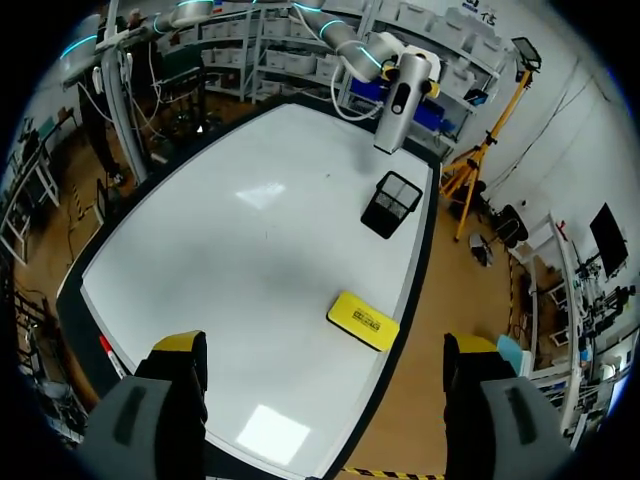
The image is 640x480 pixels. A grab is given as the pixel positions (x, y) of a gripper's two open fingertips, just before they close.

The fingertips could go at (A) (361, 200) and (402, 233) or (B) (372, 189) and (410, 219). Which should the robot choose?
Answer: B

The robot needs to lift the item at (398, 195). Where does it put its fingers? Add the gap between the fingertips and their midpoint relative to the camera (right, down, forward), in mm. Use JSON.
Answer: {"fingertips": [[374, 188], [412, 216]], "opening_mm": 90, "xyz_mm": [127, -80, 375]}

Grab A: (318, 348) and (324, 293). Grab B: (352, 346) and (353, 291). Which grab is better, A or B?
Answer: B

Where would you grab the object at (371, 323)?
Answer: [[341, 341], [371, 302]]

